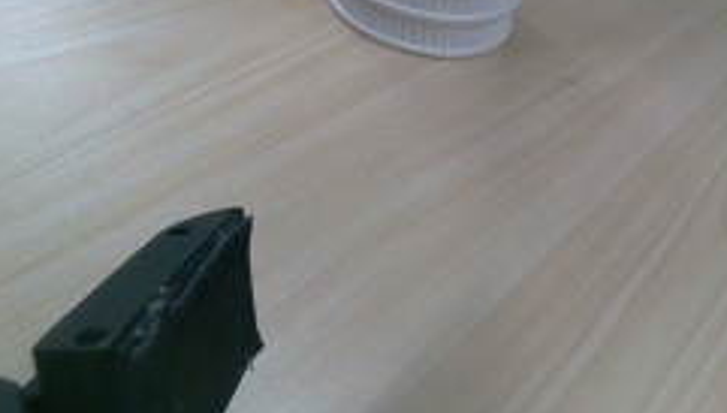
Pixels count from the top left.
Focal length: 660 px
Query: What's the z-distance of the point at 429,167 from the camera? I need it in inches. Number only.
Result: 8.1
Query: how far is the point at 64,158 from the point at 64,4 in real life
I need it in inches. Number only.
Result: 3.0
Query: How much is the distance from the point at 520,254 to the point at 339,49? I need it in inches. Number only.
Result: 4.1
